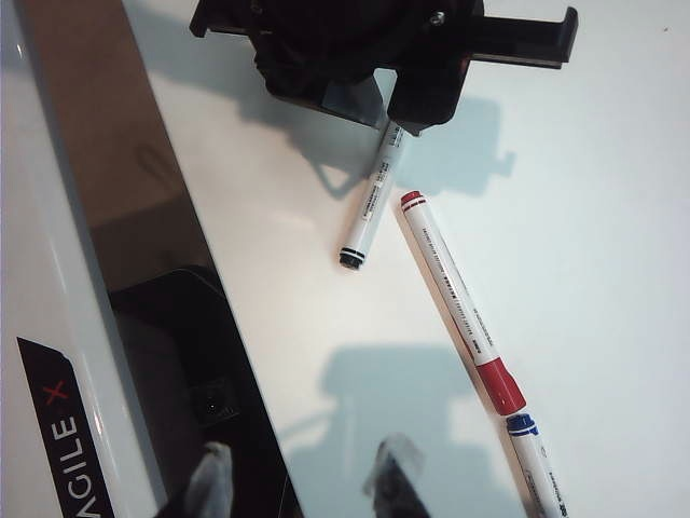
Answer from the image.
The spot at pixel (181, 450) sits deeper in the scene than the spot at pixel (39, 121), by 41.4 centimeters.
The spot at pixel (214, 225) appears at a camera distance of 31.8 centimeters.
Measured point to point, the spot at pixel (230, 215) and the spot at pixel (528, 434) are 22.4 centimeters apart.
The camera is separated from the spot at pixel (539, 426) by 29.5 centimeters.
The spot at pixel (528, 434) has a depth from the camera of 28.2 centimeters.
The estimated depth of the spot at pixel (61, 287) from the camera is 31.0 centimeters.
